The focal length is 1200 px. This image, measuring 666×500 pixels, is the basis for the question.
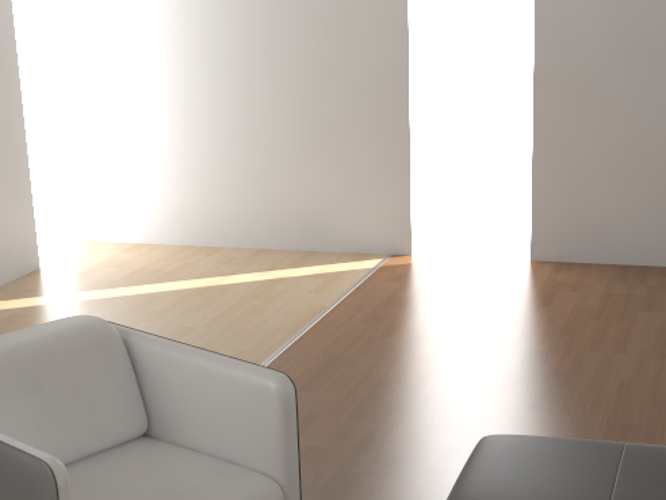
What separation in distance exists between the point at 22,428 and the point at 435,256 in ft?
13.6

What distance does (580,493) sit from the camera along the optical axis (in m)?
3.09

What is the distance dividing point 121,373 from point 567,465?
1.29 meters

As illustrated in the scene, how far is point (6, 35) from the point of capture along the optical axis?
6736 millimetres

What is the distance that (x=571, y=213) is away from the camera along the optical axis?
22.2 ft

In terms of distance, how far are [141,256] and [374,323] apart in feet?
6.78

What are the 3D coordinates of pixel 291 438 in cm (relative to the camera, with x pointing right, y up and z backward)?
(-11, -50, -314)

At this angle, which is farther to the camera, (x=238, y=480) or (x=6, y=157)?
(x=6, y=157)

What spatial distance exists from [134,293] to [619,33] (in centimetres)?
294

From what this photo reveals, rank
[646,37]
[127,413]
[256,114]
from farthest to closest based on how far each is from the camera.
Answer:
[256,114], [646,37], [127,413]

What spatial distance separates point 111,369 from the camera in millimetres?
3444

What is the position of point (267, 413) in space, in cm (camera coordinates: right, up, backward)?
(-17, -43, -314)

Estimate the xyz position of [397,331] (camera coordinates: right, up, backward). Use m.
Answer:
(0.30, -0.39, -5.67)

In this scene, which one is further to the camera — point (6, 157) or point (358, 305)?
point (6, 157)

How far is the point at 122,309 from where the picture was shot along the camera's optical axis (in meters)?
6.19

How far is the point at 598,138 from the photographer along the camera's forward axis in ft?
21.8

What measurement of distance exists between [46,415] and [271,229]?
417cm

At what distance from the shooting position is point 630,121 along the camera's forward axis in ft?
21.6

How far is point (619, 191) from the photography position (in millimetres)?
6668

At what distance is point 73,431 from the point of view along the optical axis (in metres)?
3.32

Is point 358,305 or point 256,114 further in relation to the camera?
point 256,114

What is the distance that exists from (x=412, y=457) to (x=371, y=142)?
3145 millimetres

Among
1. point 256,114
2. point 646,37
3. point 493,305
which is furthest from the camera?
point 256,114
